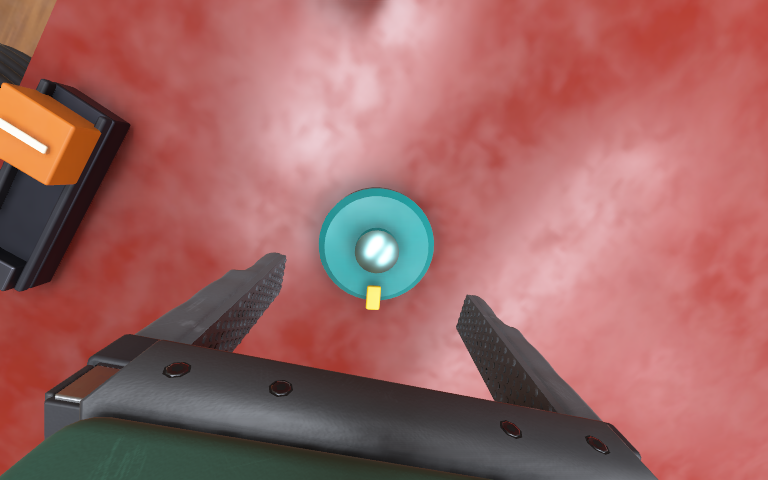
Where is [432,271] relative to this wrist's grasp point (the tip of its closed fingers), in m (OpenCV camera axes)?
(0.053, -0.002, 0.106)

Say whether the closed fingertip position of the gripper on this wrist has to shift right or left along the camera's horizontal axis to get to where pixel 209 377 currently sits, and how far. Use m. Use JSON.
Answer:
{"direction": "left", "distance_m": 0.029}

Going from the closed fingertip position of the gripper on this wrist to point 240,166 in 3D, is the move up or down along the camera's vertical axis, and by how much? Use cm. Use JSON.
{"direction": "up", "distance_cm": 9.7}

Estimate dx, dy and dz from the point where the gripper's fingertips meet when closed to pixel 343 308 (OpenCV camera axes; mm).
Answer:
(-34, 35, 111)

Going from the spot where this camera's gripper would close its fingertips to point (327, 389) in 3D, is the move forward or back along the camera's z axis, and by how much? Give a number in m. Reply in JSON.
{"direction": "back", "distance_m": 0.119}

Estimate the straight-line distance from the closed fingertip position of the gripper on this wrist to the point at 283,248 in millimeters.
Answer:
132

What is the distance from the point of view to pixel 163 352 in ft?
0.21

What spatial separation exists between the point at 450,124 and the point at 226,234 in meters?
0.22

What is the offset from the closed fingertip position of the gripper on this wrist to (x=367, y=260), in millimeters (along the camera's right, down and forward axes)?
(-7, -16, 53)

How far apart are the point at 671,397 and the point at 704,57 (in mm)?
343

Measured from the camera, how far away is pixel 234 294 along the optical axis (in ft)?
0.38

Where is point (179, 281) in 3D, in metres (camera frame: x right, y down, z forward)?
(-0.193, 0.039, 0.282)

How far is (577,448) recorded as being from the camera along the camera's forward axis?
6.5 cm

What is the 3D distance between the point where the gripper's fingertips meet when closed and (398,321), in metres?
0.13

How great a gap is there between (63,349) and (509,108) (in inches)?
18.83

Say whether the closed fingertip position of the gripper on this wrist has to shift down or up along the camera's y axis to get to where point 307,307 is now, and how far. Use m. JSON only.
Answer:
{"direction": "down", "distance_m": 0.034}

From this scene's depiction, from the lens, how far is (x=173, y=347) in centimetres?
6.5

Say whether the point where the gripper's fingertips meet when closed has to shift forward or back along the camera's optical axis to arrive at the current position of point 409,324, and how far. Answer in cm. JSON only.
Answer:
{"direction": "forward", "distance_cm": 11.7}

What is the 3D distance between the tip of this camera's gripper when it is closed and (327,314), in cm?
12.9

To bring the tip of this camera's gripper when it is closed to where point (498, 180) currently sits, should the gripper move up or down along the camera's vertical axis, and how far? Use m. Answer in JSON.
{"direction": "up", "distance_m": 0.087}
